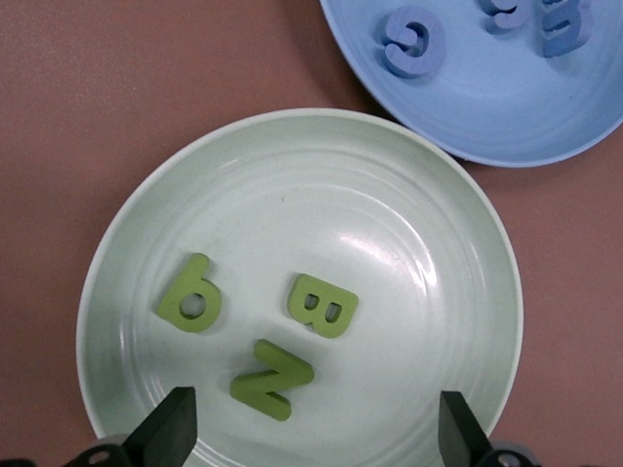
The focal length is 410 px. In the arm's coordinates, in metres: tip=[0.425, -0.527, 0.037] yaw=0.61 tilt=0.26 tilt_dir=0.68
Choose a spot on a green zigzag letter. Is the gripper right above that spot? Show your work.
Green zigzag letter: pixel (257, 388)
Where the gripper would land: (305, 382)
Offset right in the image ≈ -0.022 m
Offset up in the image ≈ -0.002 m
Image right, in the arm's axes = (cos(yaw), sin(yaw)) = (cos(0.61), sin(0.61)) = (0.820, 0.573)
Image up, in the arm's axes = (-sin(yaw), cos(yaw)) = (-0.573, 0.820)
Move = offset right × image right + offset up × image up = -0.022 × (0.820, 0.573) + (-0.002) × (-0.573, 0.820) = (-0.017, -0.014) m
New position = tip + move = (0.425, -0.527) + (-0.017, -0.014) = (0.408, -0.541) m
Length of the move = √((-0.017)² + (-0.014)²) = 0.022 m
Lined up (within 0.02 m)? 0.022 ≥ 0.02, so no
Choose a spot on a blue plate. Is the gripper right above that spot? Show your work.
Blue plate: pixel (501, 105)
Where the gripper would land: (305, 382)
Offset right in the image ≈ 0.110 m
Offset up in the image ≈ 0.134 m
Image right, in the arm's axes = (cos(yaw), sin(yaw)) = (cos(0.61), sin(0.61)) = (0.820, 0.573)
Image up, in the arm's axes = (-sin(yaw), cos(yaw)) = (-0.573, 0.820)
Move = offset right × image right + offset up × image up = 0.110 × (0.820, 0.573) + 0.134 × (-0.573, 0.820) = (0.013, 0.173) m
New position = tip + move = (0.425, -0.527) + (0.013, 0.173) = (0.438, -0.354) m
Length of the move = √(0.013² + 0.173²) = 0.173 m
Lined up (within 0.02 m)? 0.173 ≥ 0.02, so no
